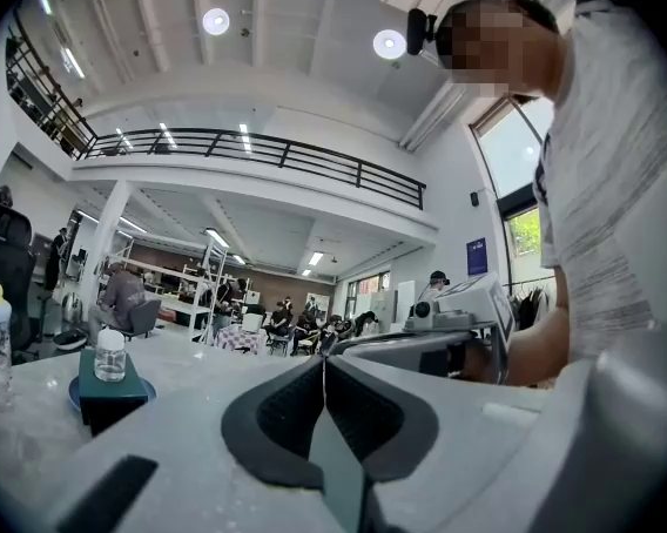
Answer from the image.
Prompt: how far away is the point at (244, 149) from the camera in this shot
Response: 2.417 meters.

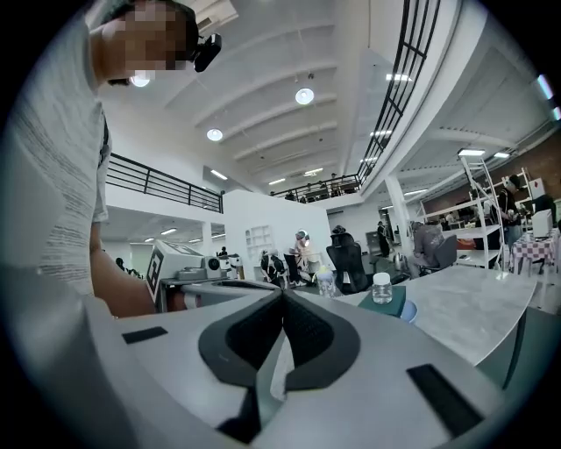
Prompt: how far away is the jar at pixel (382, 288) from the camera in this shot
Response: 0.401 meters.

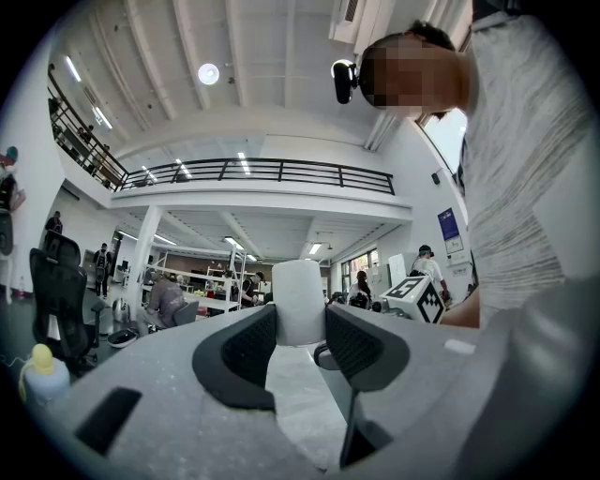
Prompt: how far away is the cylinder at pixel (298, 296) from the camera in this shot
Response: 0.107 meters.

